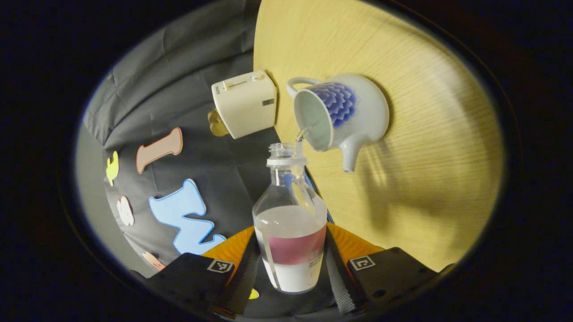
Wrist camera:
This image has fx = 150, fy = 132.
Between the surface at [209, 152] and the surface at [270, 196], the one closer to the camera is the surface at [270, 196].
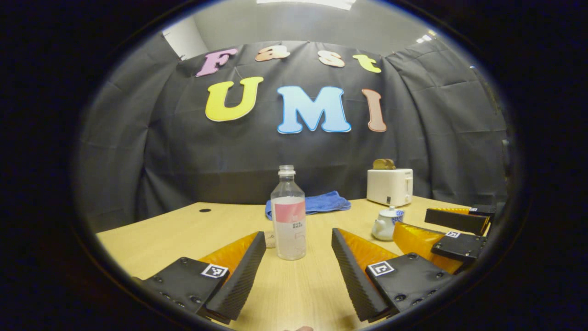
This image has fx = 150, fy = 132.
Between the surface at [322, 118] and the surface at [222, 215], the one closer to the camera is the surface at [222, 215].
